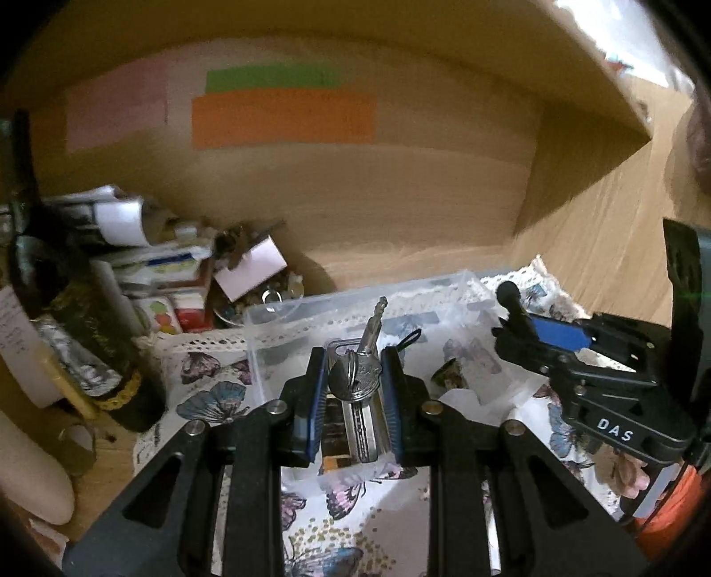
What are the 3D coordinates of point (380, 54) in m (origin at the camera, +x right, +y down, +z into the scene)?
(0.029, -0.265, 0.226)

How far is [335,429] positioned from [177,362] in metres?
0.174

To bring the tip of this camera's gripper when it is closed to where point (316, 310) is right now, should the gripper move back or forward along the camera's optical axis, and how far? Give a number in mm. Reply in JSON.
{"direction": "forward", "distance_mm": 140}

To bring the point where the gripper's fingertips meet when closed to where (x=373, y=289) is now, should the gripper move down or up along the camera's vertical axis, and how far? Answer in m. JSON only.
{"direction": "up", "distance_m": 0.032}

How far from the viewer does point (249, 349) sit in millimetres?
194

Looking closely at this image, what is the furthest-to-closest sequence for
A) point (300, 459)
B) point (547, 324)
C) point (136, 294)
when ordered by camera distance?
1. point (136, 294)
2. point (547, 324)
3. point (300, 459)

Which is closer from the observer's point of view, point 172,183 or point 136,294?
point 136,294

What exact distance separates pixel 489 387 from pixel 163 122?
1.508 ft

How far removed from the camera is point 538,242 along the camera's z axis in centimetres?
41.0

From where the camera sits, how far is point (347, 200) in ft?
1.090

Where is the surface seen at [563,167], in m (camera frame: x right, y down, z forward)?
(0.346, -0.197, 0.322)

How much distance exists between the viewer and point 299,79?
0.224 metres

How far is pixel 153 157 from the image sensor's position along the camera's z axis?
21.3cm

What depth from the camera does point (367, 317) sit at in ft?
1.111

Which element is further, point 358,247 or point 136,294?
point 358,247

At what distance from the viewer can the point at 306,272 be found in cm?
37.3

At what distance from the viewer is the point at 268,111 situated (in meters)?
0.236

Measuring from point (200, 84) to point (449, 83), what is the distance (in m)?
0.299

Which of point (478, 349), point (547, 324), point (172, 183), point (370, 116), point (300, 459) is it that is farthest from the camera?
point (478, 349)

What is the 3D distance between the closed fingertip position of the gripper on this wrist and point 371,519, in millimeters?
146

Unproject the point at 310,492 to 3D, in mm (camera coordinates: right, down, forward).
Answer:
(-35, 159, 165)

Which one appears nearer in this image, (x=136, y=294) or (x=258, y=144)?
(x=136, y=294)

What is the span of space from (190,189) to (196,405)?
22.9 cm

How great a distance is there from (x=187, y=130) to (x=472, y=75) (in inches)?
14.31

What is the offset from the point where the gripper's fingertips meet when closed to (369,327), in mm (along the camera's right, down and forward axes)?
(7, -15, 3)

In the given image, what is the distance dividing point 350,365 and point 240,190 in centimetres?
25.0

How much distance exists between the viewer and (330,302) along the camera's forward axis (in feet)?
0.869
